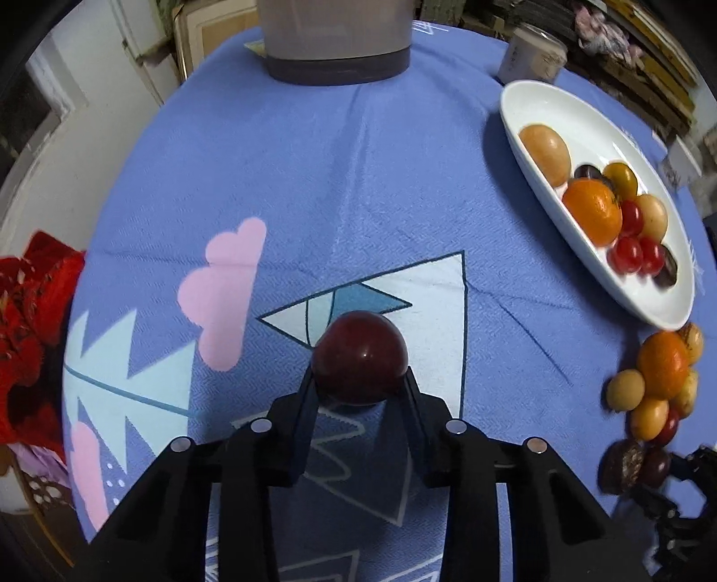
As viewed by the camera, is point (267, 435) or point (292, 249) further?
point (292, 249)

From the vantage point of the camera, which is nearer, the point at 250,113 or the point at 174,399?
the point at 174,399

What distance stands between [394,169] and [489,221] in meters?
0.07

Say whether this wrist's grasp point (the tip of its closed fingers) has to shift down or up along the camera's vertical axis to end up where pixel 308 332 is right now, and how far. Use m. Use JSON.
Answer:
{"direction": "up", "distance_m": 0.021}

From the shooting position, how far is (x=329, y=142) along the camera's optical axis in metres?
0.17

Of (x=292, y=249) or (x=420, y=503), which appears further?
(x=292, y=249)

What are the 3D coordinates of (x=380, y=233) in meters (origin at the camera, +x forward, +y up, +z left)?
(0.149, 0.040, -0.011)

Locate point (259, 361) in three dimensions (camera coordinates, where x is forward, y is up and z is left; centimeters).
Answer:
(13.0, -2.9, 5.0)

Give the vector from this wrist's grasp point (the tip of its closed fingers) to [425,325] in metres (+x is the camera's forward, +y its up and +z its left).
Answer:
(0.005, 0.025, -0.033)

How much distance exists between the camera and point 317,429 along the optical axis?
0.400 feet

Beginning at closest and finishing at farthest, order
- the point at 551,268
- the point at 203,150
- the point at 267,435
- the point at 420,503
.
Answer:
the point at 267,435, the point at 420,503, the point at 551,268, the point at 203,150

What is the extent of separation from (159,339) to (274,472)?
11.8cm

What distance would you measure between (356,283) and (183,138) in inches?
8.15

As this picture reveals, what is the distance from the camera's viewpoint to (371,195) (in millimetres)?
156

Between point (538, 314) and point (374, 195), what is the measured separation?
11.9cm

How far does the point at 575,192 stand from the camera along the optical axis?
0.12 meters

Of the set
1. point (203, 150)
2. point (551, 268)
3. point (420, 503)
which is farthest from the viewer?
point (203, 150)

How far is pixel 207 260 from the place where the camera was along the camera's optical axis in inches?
5.68

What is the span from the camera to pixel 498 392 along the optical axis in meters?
0.13

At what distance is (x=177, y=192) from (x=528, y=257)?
0.796 ft

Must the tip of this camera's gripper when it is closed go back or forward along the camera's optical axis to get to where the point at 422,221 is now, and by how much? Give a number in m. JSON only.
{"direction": "forward", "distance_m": 0.020}

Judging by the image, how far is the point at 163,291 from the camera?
138mm

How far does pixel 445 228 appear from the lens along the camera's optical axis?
0.492 feet

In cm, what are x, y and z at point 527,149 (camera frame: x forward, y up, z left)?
(12.9, 9.8, -10.5)

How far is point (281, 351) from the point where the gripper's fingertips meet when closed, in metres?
0.04

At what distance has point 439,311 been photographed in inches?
5.40
